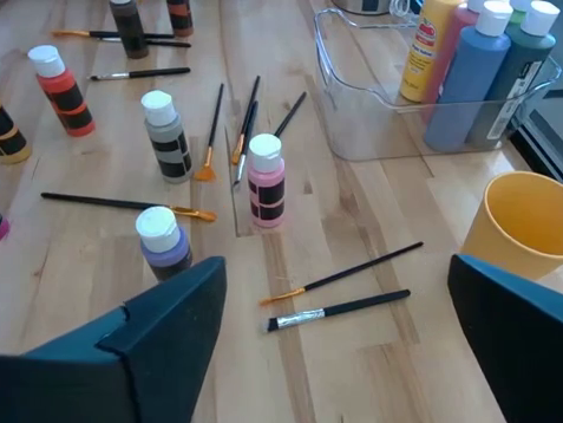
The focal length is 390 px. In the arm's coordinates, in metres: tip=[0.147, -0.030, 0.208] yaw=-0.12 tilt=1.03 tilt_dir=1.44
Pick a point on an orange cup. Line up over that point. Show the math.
Orange cup: pixel (537, 230)
Spot straight below the gripper: (318, 421)
Offset right in the image ≈ 0.186 m
Offset up in the image ≈ 0.137 m
Image right, in the arm's axes = (cos(yaw), sin(yaw)) = (cos(-0.12), sin(-0.12)) = (0.993, -0.120)
Image up, in the arm's axes = (-sin(yaw), cos(yaw)) = (0.120, 0.993)
Move = offset right × image right + offset up × image up = 0.186 × (0.993, -0.120) + 0.137 × (0.120, 0.993) = (0.201, 0.114) m
New position = tip + move = (0.147, -0.030) + (0.201, 0.114) = (0.348, 0.084) m
Length of the move = √(0.201² + 0.114²) = 0.231 m
Lined up before the move (within 0.02 m)? 0.231 ≥ 0.02, so no
